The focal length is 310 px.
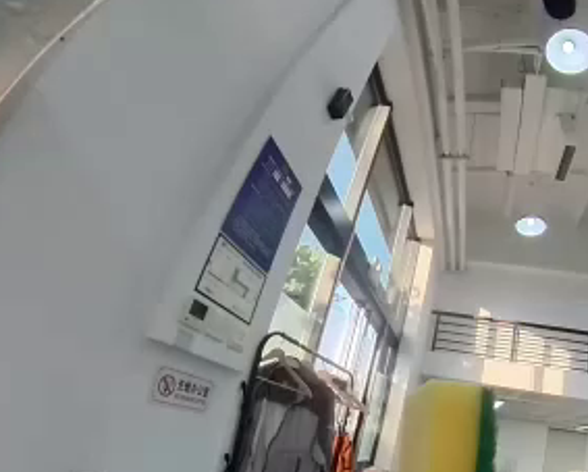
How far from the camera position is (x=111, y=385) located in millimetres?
782

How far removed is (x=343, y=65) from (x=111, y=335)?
6.019ft

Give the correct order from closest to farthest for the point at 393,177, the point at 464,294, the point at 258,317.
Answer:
1. the point at 258,317
2. the point at 393,177
3. the point at 464,294

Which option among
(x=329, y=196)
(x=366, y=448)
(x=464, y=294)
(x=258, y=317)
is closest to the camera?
(x=258, y=317)

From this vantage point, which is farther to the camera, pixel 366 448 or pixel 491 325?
pixel 491 325

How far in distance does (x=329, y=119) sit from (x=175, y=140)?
980mm

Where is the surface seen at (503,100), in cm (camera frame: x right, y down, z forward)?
(241.0, -184.4, 338.7)

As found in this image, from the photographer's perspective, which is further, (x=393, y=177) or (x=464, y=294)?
(x=464, y=294)

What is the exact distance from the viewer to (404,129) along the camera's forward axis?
383.1 cm

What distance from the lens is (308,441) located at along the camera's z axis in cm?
118.3

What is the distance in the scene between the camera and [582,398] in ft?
10.28

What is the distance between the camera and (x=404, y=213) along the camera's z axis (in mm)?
4629

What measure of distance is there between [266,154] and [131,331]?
82.1 centimetres

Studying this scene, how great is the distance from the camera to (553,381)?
3524mm

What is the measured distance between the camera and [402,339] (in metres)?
4.33

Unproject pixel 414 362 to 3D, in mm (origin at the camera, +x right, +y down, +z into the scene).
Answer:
(1779, 1854, 4154)

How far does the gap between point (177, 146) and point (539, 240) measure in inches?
243.81

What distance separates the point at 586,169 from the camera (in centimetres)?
360.2

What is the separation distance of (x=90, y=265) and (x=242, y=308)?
563mm

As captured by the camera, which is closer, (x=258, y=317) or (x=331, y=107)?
(x=258, y=317)

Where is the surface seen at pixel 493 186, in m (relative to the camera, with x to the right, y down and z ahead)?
(3.190, -1.014, 4.657)

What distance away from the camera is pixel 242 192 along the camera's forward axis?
1214 millimetres

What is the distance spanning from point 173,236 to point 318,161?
91.2 cm
